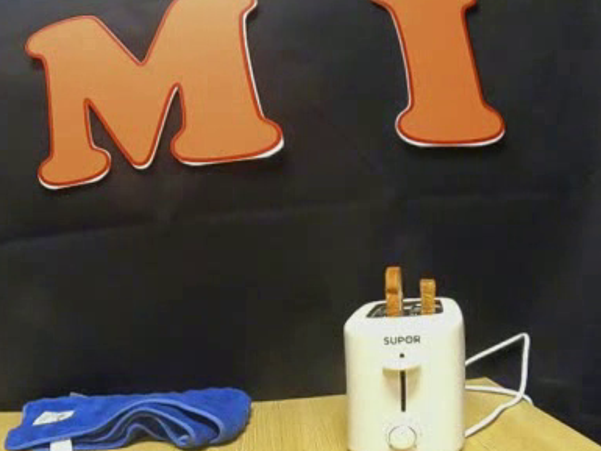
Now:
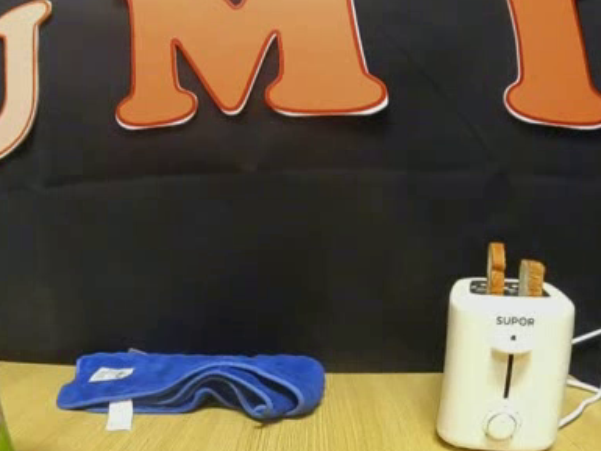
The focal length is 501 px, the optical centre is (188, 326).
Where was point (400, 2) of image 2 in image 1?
[294, 40]
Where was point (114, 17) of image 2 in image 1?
[32, 79]
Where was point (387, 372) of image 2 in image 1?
[310, 396]
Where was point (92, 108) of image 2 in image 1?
[18, 169]
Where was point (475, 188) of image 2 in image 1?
[376, 214]
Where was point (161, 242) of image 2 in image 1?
[88, 292]
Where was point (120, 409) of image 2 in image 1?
[61, 448]
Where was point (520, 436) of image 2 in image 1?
[422, 445]
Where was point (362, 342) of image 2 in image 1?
[288, 370]
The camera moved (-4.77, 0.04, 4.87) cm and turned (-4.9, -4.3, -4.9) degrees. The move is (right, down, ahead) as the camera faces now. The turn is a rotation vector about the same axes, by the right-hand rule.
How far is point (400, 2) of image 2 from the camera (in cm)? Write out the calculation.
Match in image 1: (294, 40)
Lens distortion: too large to triangulate
Depth by eye ≈ 45.8 cm
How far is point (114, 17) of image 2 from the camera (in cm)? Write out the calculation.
Match in image 1: (32, 79)
Lens distortion: too large to triangulate
Depth by eye ≈ 62.2 cm
